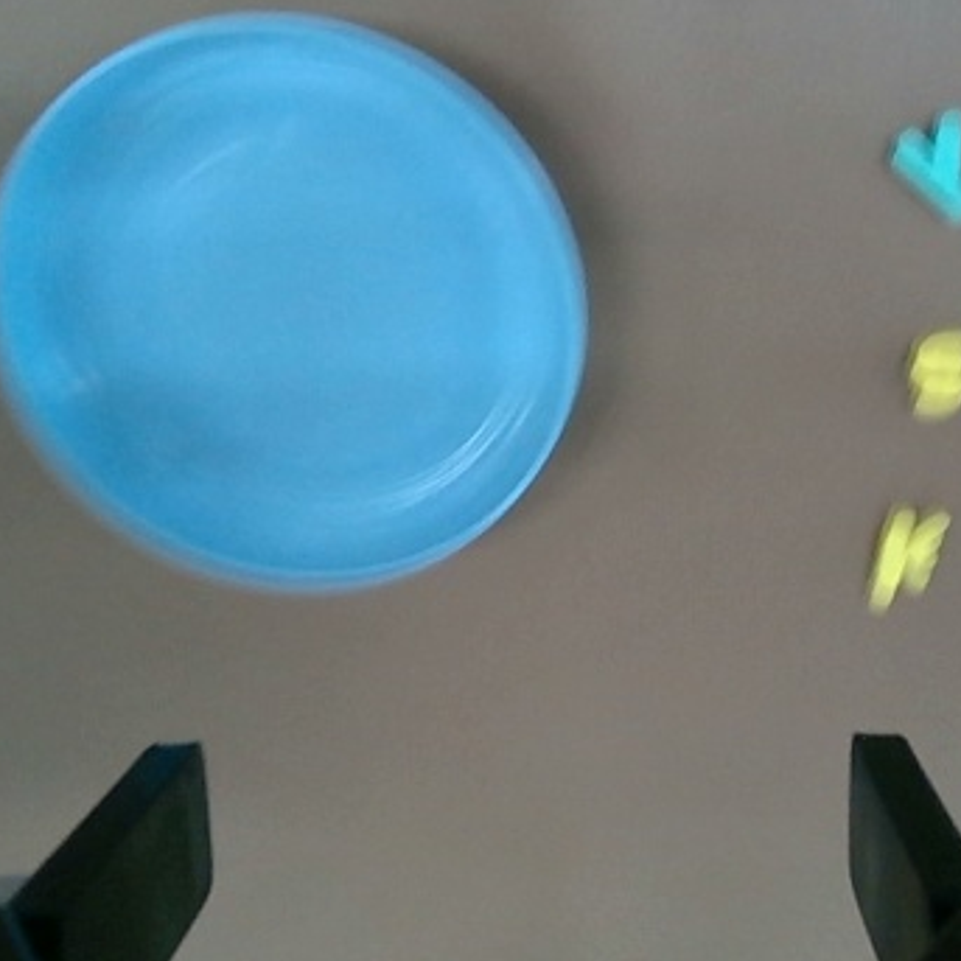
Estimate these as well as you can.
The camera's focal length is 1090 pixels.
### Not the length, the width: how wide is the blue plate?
roughly 7.8 in

